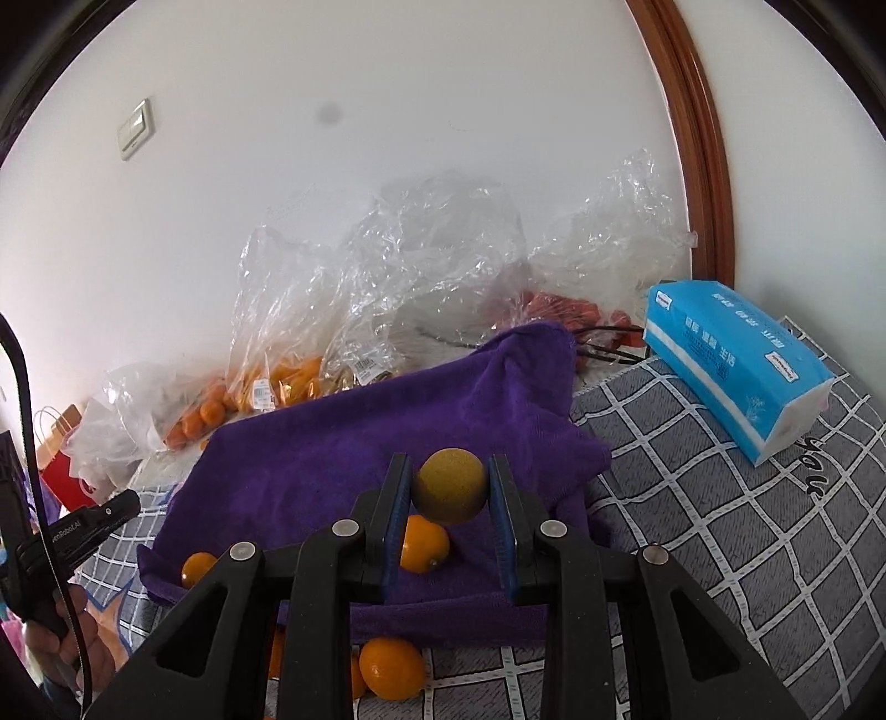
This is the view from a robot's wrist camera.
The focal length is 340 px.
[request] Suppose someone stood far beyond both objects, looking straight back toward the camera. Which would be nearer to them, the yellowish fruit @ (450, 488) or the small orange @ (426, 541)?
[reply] the small orange
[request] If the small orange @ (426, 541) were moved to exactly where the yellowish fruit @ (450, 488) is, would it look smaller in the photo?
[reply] no
